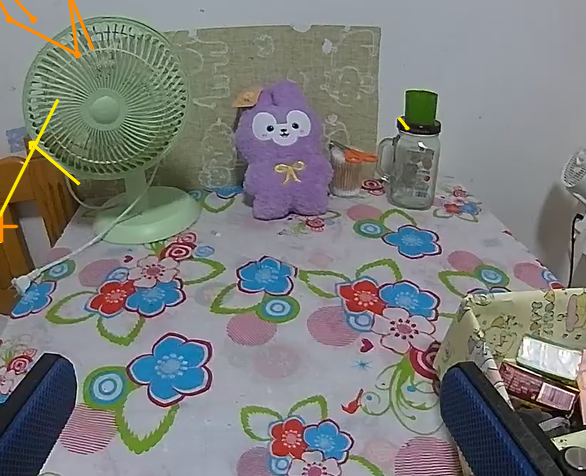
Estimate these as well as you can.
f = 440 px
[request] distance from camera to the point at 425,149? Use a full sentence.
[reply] The camera sees the point at 425,149 at a depth of 654 mm.
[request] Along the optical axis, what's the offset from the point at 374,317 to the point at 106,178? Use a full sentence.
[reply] In this image, the point at 106,178 is behind the point at 374,317 by roughly 74 mm.
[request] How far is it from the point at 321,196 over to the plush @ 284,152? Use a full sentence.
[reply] The segment joining the point at 321,196 and the plush @ 284,152 has a length of 89 mm.
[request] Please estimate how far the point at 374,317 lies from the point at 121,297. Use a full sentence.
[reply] Measured in 3D, the distance from the point at 374,317 to the point at 121,297 is 296 mm.
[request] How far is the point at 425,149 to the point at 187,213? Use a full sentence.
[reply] The point at 425,149 and the point at 187,213 are 384 mm apart.
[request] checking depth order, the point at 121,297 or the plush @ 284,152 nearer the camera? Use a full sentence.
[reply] Comparing the point at 121,297 and the plush @ 284,152, the smaller distance from the camera belongs to the point at 121,297.
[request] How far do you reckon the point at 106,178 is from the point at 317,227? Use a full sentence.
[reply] distance from the point at 106,178 to the point at 317,227 is roughly 306 mm
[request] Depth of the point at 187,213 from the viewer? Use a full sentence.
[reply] The distance from the camera to the point at 187,213 is 662 mm.
